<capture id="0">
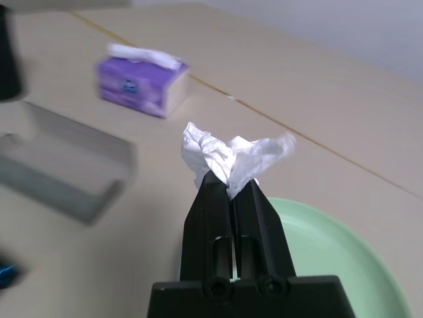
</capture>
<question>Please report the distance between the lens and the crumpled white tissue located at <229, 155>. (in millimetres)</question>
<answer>123 mm.</answer>
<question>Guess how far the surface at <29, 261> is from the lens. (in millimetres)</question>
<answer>220 mm.</answer>
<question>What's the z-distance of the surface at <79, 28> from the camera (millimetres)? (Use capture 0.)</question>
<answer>601 mm.</answer>
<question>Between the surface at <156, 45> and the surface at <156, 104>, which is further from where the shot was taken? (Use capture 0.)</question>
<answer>The surface at <156, 45>.</answer>
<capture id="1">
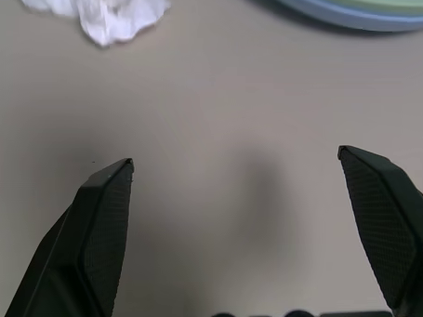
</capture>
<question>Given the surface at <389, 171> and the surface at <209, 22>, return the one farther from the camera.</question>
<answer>The surface at <209, 22>.</answer>
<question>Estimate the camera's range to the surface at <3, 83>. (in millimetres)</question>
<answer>185 mm.</answer>
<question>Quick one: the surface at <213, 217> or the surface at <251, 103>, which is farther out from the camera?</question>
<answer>The surface at <251, 103>.</answer>
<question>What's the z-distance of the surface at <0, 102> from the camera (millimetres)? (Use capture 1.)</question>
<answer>181 mm.</answer>
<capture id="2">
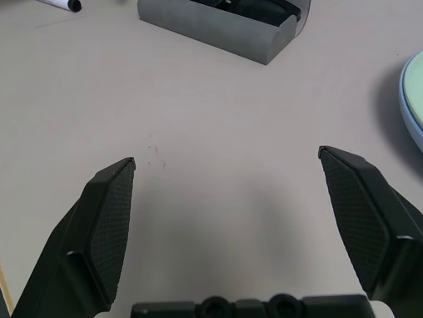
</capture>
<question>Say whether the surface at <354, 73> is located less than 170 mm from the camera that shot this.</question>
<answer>No.</answer>
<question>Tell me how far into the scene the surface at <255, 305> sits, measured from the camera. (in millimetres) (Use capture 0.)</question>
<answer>60 mm.</answer>
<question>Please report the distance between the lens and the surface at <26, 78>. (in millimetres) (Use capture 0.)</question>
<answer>412 mm.</answer>
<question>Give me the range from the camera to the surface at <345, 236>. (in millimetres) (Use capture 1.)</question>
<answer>171 mm.</answer>
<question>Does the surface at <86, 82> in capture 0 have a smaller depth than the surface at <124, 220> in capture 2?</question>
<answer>No.</answer>
